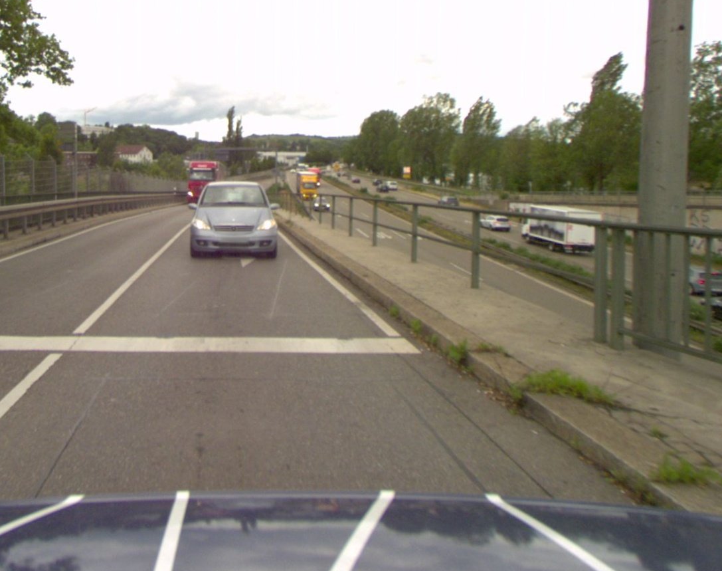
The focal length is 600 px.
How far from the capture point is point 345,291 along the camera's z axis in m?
9.20

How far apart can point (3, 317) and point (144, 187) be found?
3391 centimetres

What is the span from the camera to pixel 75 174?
21684 mm

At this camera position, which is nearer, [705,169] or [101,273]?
[101,273]

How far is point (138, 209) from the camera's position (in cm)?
3121

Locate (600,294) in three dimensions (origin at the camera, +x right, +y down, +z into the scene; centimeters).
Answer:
(180, 2, 576)

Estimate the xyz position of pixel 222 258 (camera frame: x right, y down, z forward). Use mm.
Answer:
(-2910, -505, 12379)

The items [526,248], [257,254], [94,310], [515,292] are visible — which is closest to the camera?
[94,310]

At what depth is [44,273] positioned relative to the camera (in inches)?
388

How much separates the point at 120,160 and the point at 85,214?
24.0 meters

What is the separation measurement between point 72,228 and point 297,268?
9472 millimetres

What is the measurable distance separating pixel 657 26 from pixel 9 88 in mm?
18035

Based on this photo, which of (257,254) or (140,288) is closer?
(140,288)

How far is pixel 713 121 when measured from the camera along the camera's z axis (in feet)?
237

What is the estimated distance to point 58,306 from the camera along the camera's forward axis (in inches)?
296

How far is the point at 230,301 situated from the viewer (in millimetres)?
8135

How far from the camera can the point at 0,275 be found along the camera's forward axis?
9.40 m

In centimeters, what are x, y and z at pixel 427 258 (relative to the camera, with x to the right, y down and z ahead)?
(396, -201, 4602)

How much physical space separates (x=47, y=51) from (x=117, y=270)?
11349 millimetres

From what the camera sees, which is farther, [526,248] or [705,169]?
[705,169]

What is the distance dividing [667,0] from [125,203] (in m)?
26.8

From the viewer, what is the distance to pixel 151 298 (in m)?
8.27

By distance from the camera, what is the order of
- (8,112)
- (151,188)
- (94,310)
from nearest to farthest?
(94,310), (8,112), (151,188)
